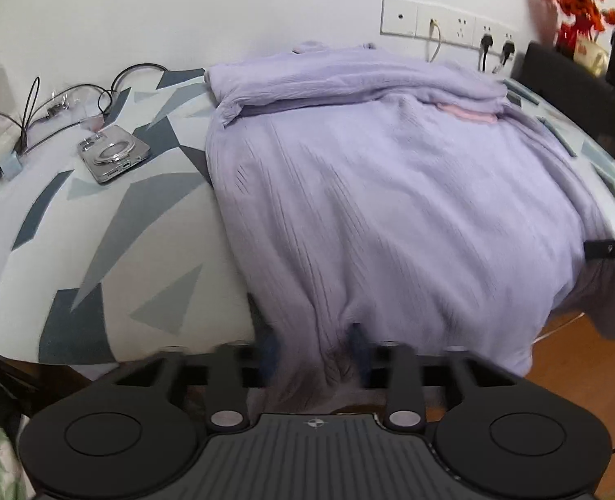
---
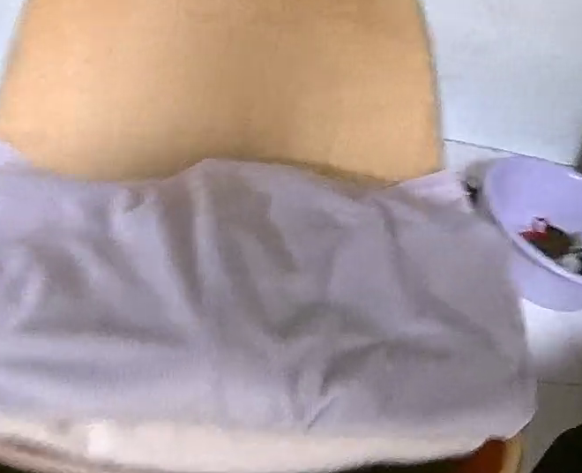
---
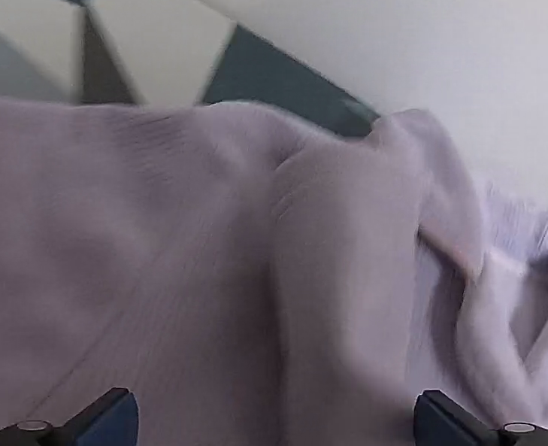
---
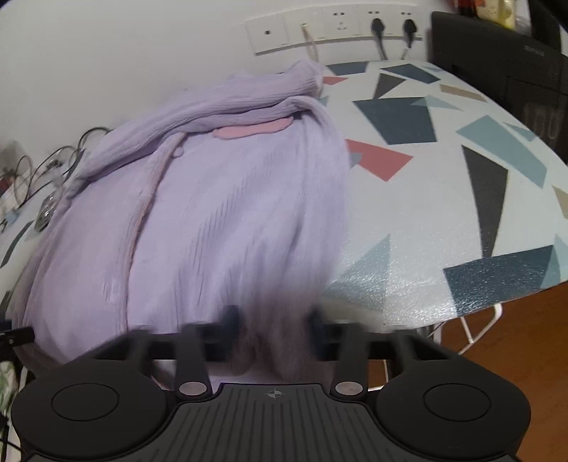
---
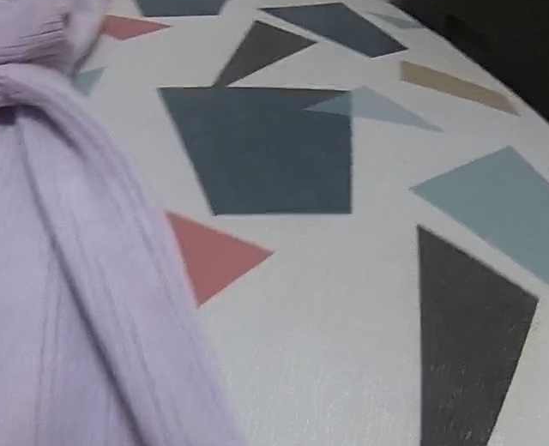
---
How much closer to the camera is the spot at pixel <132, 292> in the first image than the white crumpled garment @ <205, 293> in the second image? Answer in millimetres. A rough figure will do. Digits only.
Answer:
248
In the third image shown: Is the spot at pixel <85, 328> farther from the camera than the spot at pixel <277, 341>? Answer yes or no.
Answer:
no
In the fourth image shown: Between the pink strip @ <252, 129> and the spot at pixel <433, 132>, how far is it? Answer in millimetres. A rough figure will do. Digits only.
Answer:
217
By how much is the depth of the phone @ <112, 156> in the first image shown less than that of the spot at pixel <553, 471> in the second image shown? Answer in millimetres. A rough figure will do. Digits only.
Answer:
153
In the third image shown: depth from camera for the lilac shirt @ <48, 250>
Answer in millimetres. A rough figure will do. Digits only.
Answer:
181
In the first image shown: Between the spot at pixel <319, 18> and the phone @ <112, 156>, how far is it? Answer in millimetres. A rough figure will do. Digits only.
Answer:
491
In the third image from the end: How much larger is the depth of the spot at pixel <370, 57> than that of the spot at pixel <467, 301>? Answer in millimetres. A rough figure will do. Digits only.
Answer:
99
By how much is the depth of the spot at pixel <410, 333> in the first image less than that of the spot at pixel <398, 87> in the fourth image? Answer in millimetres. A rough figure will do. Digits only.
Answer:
184
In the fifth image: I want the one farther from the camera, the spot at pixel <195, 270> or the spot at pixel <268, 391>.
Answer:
spot at pixel <195, 270>
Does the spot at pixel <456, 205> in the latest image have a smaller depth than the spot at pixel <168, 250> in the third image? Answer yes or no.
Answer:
no
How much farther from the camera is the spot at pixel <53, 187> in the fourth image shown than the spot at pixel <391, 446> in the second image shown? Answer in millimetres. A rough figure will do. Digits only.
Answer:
112
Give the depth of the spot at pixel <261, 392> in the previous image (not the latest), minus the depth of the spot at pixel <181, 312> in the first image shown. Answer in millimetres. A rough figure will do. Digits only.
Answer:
-117
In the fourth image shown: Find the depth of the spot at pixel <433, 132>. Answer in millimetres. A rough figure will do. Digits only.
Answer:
242
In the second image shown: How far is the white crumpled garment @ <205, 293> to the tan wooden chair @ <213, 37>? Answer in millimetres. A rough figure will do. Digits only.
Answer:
293
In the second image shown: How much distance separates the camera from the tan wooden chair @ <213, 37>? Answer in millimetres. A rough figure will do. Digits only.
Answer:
613
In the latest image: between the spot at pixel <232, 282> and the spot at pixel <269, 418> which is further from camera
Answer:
spot at pixel <232, 282>
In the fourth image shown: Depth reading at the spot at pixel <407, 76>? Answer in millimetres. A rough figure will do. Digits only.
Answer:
379
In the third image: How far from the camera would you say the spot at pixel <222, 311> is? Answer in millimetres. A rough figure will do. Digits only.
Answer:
195
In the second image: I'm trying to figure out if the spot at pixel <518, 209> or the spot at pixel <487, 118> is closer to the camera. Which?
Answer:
spot at pixel <518, 209>
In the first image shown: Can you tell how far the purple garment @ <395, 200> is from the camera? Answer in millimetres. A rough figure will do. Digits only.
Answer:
213
